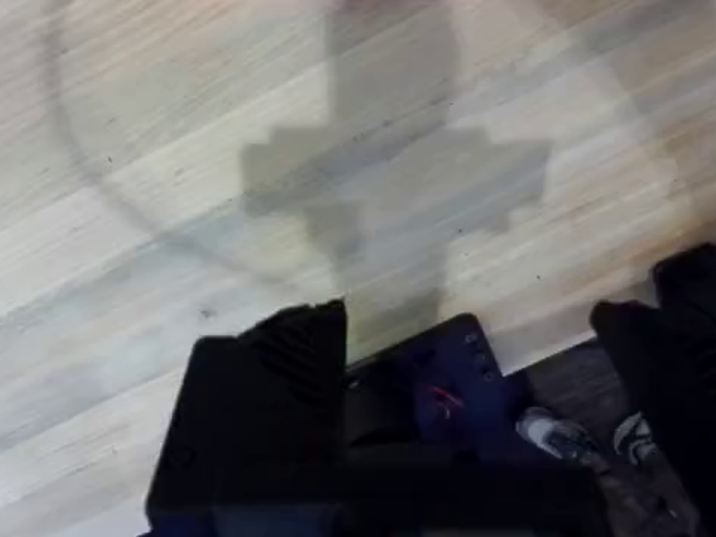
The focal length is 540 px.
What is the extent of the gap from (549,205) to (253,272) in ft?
0.66

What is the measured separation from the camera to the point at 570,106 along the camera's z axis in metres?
0.34

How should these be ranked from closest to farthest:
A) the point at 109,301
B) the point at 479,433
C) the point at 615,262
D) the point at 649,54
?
the point at 649,54, the point at 109,301, the point at 615,262, the point at 479,433

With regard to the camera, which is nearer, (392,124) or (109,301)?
(392,124)

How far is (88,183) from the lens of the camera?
1.049 feet

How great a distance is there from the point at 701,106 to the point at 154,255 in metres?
0.36

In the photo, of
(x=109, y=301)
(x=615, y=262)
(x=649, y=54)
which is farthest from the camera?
(x=615, y=262)

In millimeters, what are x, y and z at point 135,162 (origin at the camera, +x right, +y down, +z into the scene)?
(-131, -62, 318)

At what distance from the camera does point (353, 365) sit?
401mm

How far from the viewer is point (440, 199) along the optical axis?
352 millimetres

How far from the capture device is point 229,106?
31.1cm

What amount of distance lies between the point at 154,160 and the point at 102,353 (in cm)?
14.5

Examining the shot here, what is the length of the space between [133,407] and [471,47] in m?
0.34

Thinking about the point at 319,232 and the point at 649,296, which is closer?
the point at 319,232

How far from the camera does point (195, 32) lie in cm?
29.1

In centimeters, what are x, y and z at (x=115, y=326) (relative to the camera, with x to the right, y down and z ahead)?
(-16.4, 4.0, 36.5)

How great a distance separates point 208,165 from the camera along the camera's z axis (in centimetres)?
32.4

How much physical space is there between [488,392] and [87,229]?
0.30 metres

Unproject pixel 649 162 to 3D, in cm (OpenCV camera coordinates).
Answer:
(18.9, -6.9, 35.8)

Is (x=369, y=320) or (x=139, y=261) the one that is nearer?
(x=139, y=261)

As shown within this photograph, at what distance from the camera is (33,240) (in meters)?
0.33

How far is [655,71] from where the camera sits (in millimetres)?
331

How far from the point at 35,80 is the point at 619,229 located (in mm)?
372
